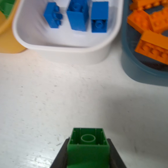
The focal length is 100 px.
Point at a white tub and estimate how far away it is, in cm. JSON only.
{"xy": [69, 52], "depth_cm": 13.1}
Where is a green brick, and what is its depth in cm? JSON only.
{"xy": [88, 154], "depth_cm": 7.4}
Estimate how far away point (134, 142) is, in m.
0.153
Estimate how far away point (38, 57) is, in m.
0.212
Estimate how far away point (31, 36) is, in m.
0.181
